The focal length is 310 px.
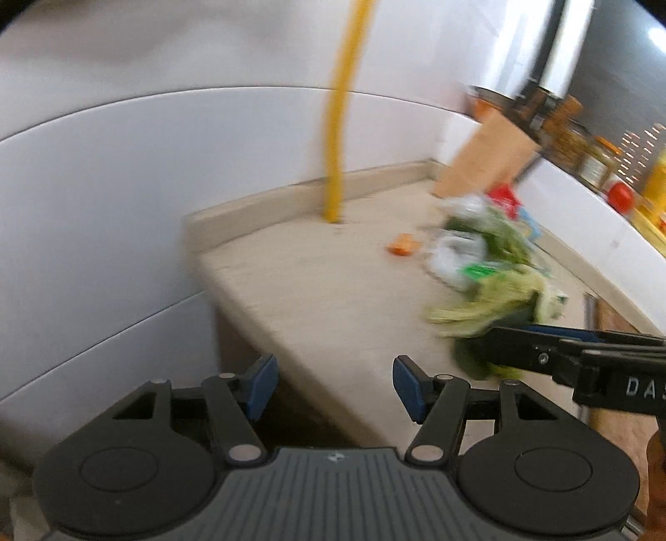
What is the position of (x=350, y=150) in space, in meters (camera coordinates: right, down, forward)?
(0.022, -0.200, 0.415)

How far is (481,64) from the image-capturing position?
0.51 m

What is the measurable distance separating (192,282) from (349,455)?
33.3cm

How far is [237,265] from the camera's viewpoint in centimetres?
30.5

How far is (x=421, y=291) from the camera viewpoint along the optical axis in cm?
34.2

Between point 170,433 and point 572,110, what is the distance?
58.3cm

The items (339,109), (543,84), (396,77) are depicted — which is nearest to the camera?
(339,109)

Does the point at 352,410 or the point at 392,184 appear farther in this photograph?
the point at 392,184

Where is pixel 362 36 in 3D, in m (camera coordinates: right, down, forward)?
(0.031, -0.284, 0.264)

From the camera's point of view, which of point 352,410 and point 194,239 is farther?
point 194,239

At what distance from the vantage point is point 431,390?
9.7 centimetres

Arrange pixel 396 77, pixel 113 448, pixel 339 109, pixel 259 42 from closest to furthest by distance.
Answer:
pixel 113 448 → pixel 259 42 → pixel 339 109 → pixel 396 77

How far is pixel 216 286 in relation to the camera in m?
0.29

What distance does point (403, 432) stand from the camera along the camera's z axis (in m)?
0.22

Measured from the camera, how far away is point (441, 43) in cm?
38.0

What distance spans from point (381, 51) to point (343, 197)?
0.739ft

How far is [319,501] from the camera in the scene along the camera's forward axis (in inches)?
1.83

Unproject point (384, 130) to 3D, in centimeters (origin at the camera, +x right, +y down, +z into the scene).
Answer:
(7.8, -25.0, 44.1)

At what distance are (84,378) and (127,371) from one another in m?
0.07

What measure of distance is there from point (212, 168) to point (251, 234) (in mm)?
95

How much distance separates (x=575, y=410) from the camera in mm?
253

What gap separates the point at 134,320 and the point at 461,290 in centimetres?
38.6

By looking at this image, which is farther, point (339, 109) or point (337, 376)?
point (339, 109)
